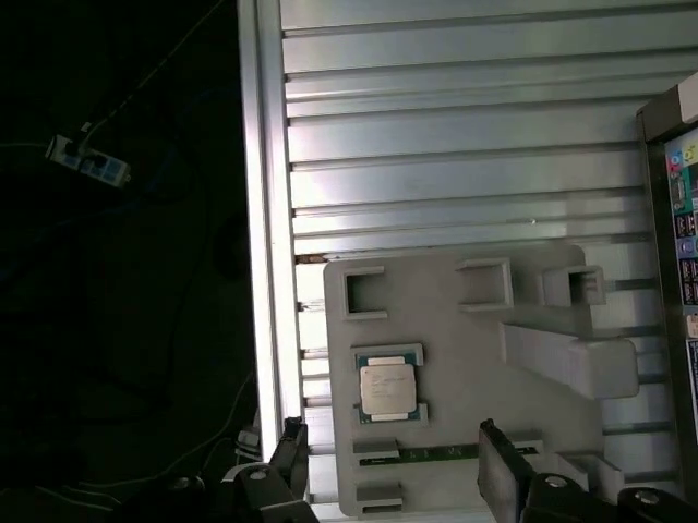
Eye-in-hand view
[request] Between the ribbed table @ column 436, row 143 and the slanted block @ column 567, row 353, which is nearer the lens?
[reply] slanted block
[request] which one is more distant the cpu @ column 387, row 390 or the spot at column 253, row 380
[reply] spot at column 253, row 380
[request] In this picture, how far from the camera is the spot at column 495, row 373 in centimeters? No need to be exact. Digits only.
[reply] 35
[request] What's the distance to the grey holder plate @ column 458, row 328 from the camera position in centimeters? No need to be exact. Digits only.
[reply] 35
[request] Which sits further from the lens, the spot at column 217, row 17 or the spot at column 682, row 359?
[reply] spot at column 217, row 17
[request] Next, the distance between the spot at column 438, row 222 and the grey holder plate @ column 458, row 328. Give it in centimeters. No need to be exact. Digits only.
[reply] 9
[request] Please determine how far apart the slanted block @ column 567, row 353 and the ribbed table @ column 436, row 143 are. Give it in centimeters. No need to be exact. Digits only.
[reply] 21
